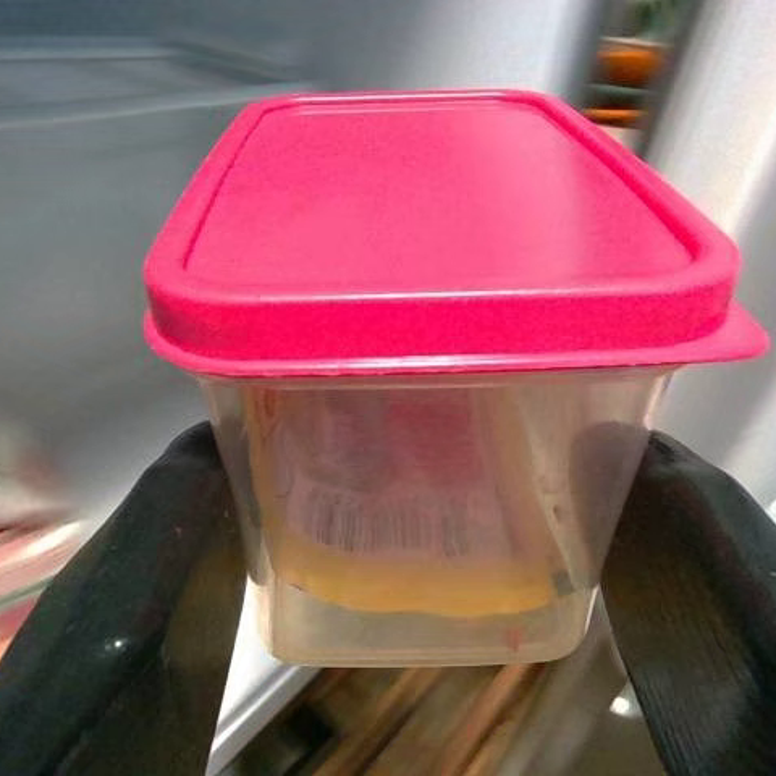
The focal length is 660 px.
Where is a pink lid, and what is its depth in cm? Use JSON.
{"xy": [437, 230], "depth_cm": 7.7}
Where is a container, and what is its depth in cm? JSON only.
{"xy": [434, 299], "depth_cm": 6.1}
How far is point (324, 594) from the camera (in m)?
0.099
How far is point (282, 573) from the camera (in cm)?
9.5
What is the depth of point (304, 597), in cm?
9.9
